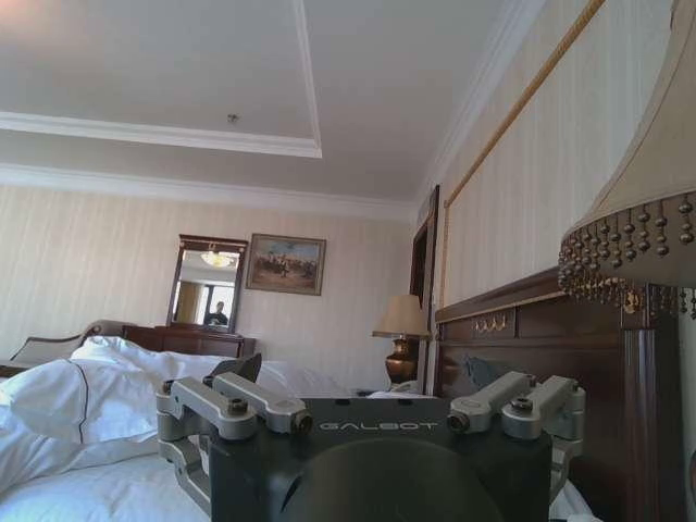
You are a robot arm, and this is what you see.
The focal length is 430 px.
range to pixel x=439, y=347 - 2.54 m.
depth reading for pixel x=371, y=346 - 4.33 m.
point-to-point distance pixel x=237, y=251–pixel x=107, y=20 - 2.45 m.
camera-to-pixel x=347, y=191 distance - 4.46 m.
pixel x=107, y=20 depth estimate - 2.40 m.
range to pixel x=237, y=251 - 4.49 m.
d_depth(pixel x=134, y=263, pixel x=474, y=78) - 2.10 m.
